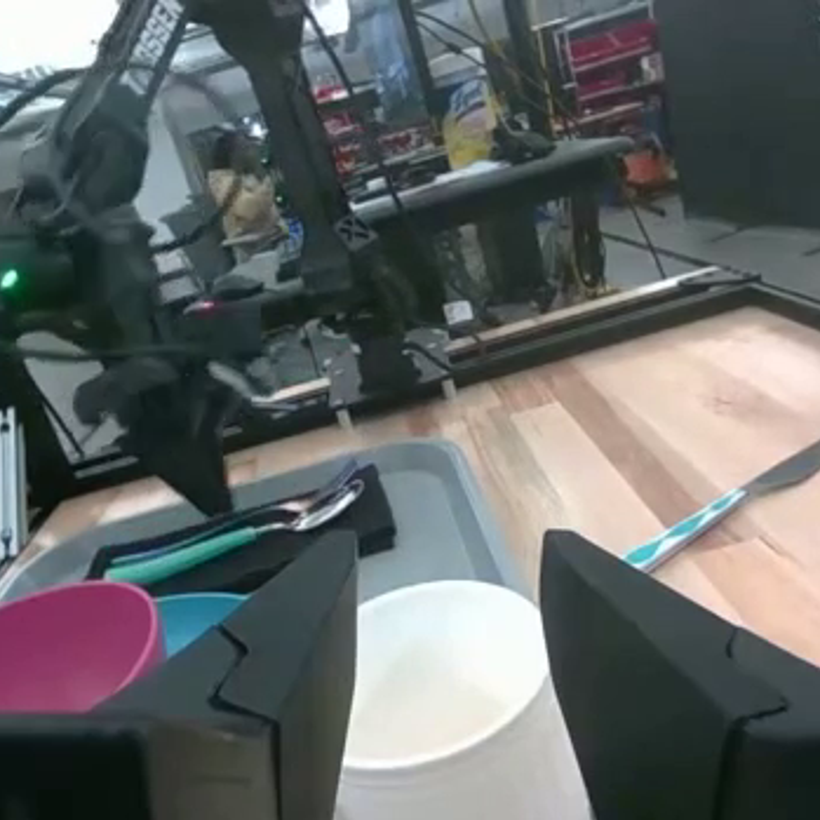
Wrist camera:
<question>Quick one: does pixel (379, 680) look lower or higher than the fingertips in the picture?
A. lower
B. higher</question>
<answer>A</answer>
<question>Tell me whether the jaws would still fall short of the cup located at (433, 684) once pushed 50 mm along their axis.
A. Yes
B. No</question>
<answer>A</answer>
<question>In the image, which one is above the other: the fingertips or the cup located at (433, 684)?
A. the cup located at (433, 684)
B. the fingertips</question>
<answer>B</answer>
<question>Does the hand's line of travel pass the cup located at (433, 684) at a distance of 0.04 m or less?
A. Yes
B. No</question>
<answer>B</answer>
